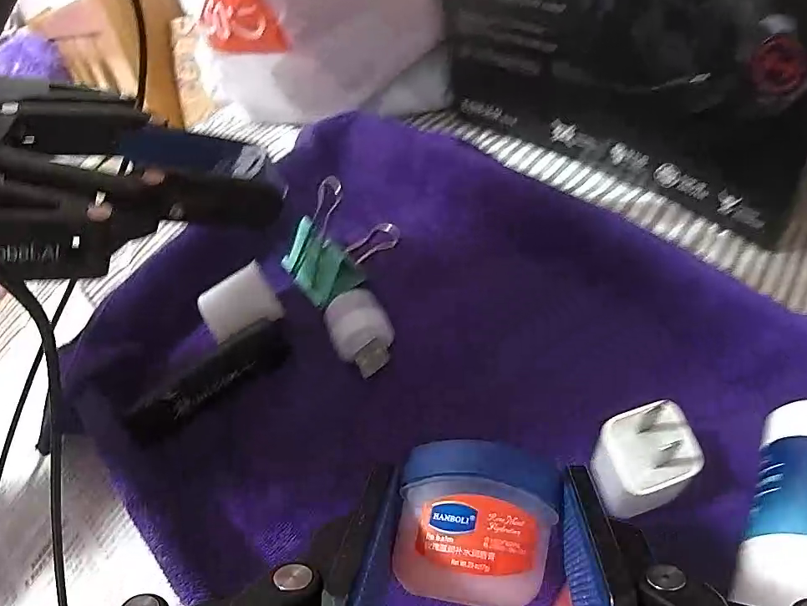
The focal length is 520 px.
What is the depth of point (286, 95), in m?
0.29
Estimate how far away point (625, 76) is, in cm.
21.3
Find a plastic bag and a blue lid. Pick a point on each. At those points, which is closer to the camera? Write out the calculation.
Plastic bag: at (336, 23), depth ≈ 23.8 cm
Blue lid: at (494, 460), depth ≈ 11.0 cm
Depths: 11.0 < 23.8
Closer: blue lid
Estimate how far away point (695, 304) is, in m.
0.19
